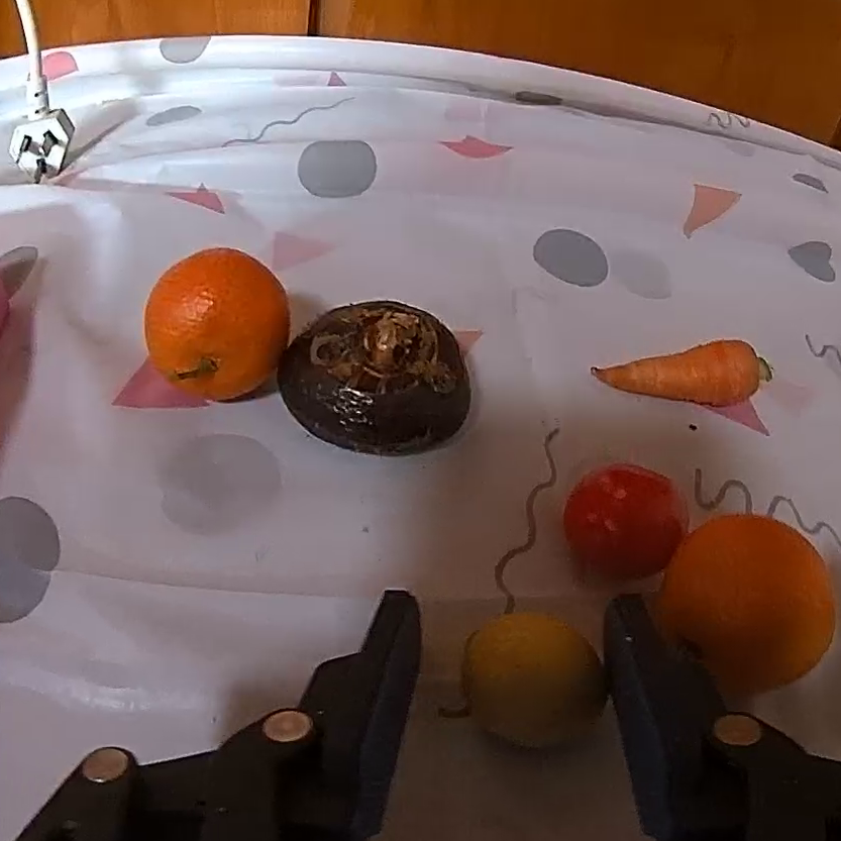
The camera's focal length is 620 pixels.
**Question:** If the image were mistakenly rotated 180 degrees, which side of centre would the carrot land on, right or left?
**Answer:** left

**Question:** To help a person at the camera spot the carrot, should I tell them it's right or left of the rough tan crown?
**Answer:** right

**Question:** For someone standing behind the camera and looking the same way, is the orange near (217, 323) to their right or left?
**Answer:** left

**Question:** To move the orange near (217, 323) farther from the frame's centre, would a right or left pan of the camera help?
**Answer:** right

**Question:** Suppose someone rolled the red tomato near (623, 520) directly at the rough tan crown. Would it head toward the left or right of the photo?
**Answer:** left

